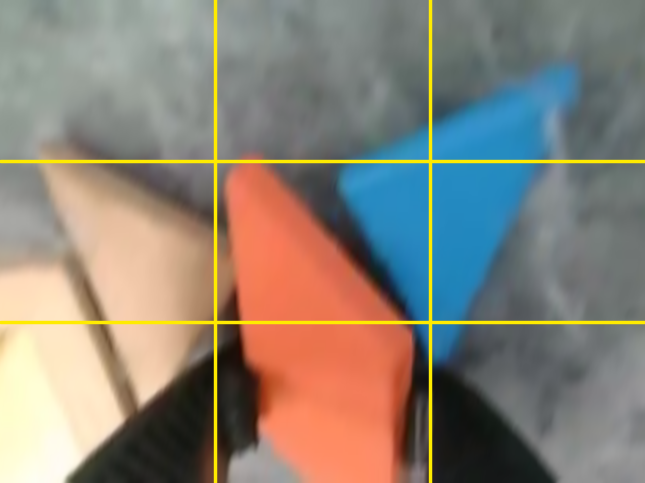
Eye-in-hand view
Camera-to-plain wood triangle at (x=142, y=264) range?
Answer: approx. 10.7 cm
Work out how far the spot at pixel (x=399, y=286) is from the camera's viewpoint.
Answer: approx. 10.6 cm
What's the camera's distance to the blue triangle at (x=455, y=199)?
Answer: approx. 9.9 cm
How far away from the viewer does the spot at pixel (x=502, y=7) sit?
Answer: approx. 9.4 cm
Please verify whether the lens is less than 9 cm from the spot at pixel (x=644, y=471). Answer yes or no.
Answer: no
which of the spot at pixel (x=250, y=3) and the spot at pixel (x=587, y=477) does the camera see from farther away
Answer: the spot at pixel (x=587, y=477)
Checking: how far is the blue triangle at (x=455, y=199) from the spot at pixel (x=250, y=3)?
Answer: approx. 3.9 cm
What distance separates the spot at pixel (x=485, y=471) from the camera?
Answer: approx. 9.5 cm
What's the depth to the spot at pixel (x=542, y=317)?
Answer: approx. 11.2 cm
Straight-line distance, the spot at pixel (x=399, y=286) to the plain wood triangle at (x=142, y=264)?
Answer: approx. 3.9 cm
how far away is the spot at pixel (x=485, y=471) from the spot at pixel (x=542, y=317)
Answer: approx. 2.8 cm
